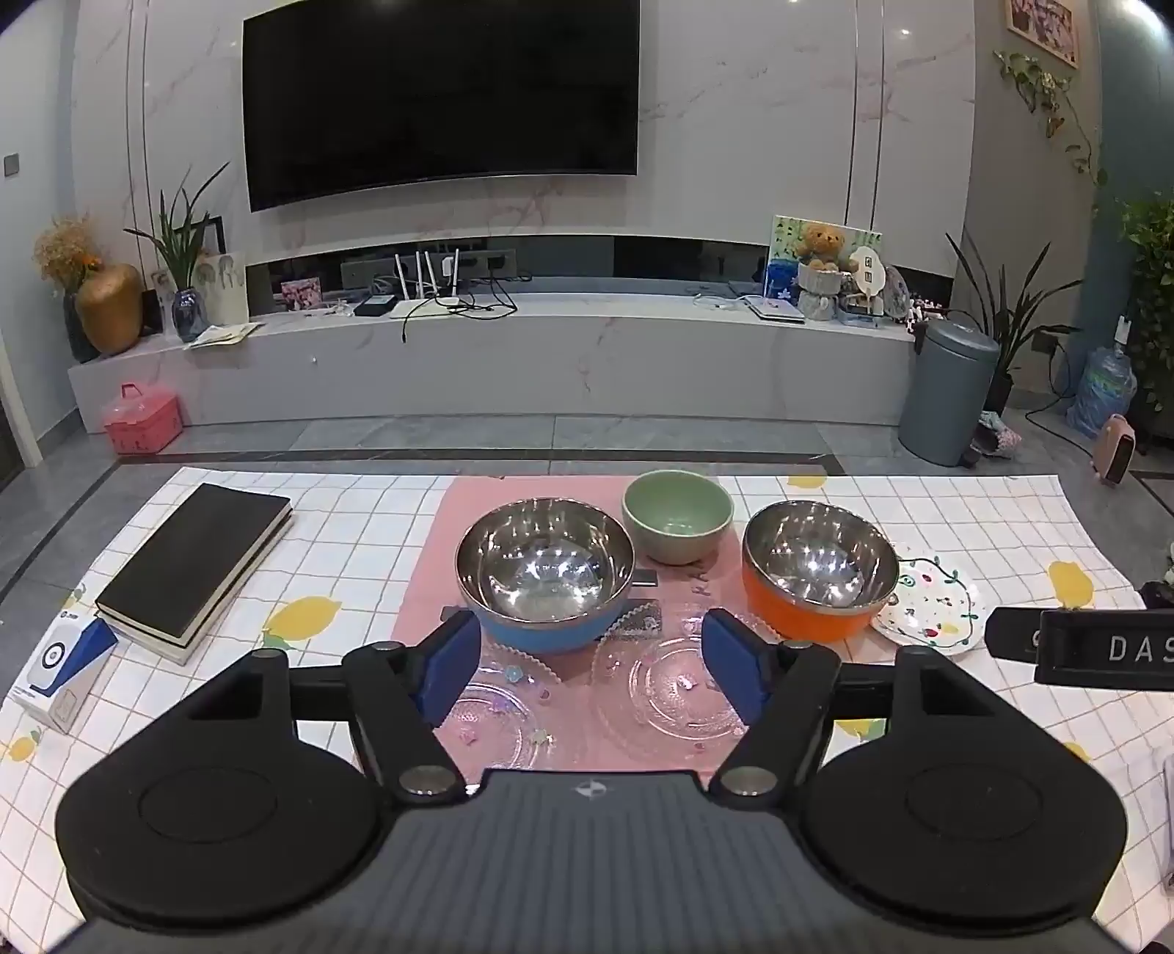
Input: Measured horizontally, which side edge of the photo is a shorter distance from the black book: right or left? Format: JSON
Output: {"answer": "left"}
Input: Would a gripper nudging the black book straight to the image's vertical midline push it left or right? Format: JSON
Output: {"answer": "right"}
